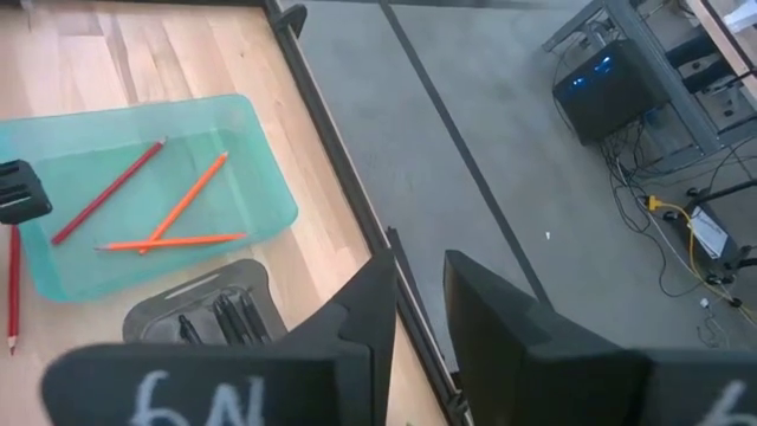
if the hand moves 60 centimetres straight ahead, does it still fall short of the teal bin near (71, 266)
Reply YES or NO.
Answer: NO
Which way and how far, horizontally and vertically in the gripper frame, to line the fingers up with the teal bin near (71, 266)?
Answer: left 33.3 centimetres / down 13.8 centimetres
